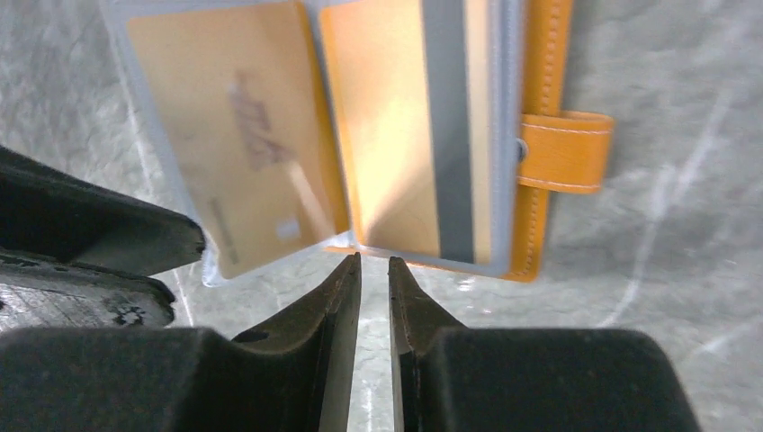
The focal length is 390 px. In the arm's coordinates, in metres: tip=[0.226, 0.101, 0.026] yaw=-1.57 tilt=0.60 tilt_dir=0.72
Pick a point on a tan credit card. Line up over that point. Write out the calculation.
Tan credit card: pixel (226, 58)
Spot straight below the gripper: (380, 255)
Offset right in the image ≈ -0.041 m
Offset up in the image ≈ 0.073 m
Image right, in the arm's axes = (cos(yaw), sin(yaw)) = (cos(-1.57), sin(-1.57)) = (0.001, -1.000)
Image up, in the arm's axes = (-sin(yaw), cos(yaw)) = (1.000, 0.001)
Move = offset right · image right + offset up · image up = -0.041 · (0.001, -1.000) + 0.073 · (1.000, 0.001) = (0.073, 0.041) m
Goal = tip + move = (0.226, 0.101) + (0.073, 0.041) = (0.299, 0.142) m
Length of the move = √(0.073² + 0.041²) = 0.084 m
Lined up before the move (within 0.02 m)? 0.084 ≥ 0.02, so no
